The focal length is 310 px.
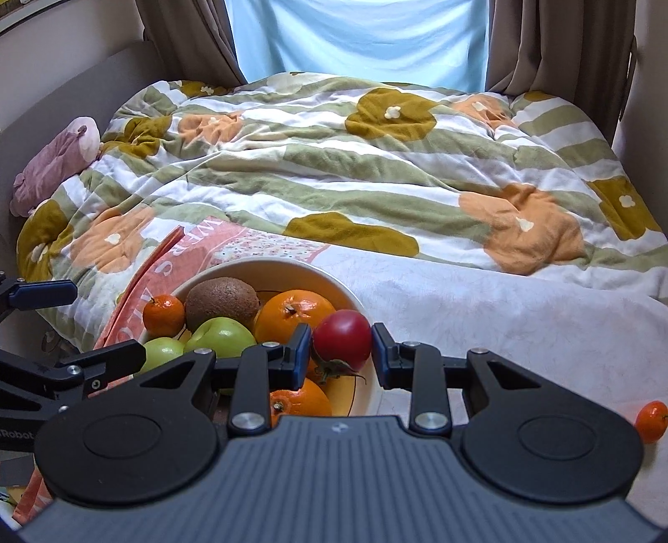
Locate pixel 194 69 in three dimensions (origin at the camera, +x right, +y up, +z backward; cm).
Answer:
(-69.5, 90.6, -119.7)

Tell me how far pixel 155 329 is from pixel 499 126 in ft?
3.249

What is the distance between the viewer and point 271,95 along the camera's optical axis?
3.450 feet

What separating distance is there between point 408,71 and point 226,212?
3.426 ft

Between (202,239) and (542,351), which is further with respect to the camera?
(202,239)

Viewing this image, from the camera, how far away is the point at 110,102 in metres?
0.911

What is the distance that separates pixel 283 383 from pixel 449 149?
70.9cm

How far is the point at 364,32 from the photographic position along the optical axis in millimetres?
1097

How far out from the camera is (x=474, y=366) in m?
0.080

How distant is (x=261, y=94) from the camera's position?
1.072m

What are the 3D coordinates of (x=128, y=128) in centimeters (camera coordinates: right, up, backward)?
(-77.5, 47.7, -89.2)

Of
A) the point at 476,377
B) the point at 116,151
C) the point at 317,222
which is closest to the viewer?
the point at 476,377

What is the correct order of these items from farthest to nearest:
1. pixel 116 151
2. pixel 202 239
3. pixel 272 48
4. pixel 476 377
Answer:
pixel 272 48 → pixel 116 151 → pixel 202 239 → pixel 476 377

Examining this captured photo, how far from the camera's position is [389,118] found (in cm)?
79.2

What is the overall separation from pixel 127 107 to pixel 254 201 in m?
0.845

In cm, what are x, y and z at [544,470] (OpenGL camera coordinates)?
(3.6, -3.7, -3.5)

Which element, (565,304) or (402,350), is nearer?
(402,350)

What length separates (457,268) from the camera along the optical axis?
0.303 meters

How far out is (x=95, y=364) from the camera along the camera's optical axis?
0.105 m

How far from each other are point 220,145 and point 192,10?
0.814 m

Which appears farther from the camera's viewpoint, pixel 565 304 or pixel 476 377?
pixel 565 304

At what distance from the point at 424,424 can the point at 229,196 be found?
2.458 ft

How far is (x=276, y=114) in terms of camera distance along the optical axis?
2.933ft
